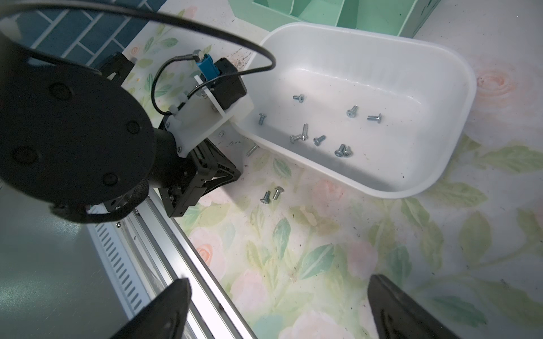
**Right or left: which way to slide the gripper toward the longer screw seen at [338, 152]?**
Right

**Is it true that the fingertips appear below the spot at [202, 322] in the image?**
No

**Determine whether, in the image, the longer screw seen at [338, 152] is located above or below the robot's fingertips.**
Above

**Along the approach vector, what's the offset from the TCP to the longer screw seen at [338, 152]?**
17.5 cm

